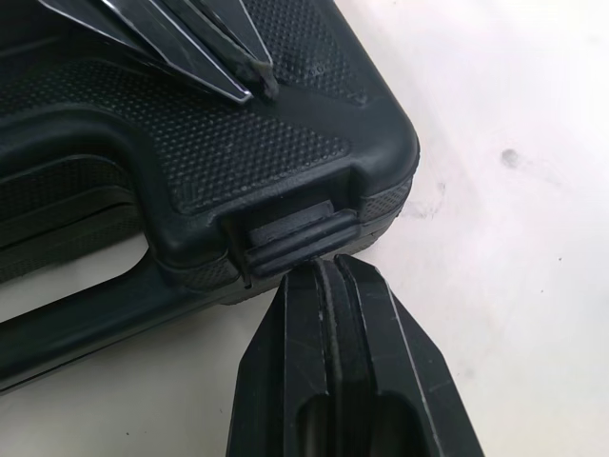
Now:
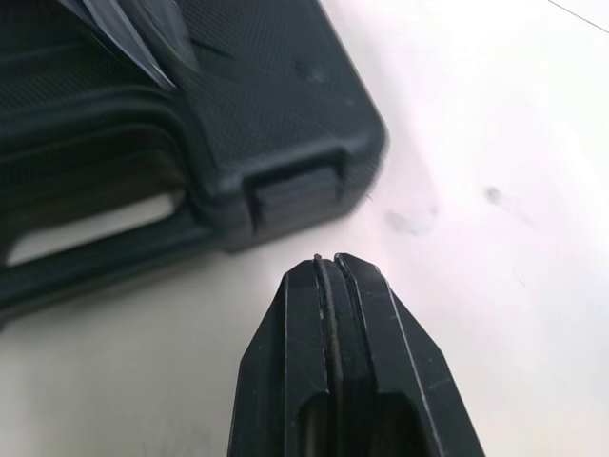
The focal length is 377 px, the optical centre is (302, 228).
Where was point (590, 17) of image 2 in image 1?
out of view
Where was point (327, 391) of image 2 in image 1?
on the gripper
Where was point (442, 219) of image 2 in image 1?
[452, 195]
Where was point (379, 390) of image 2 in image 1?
on the gripper
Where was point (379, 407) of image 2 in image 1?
on the gripper
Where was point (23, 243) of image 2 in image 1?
out of view
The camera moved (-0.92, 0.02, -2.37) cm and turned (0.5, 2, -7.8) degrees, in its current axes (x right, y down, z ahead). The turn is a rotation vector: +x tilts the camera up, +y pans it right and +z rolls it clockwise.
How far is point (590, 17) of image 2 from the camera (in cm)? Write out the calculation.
Same point in image 1: out of view, so can't triangulate
Depth by eye ≈ 22.5 cm
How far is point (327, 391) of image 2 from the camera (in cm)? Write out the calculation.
Same point in image 1: it moves with the camera, so can't triangulate
Depth by eye ≈ 5.5 cm
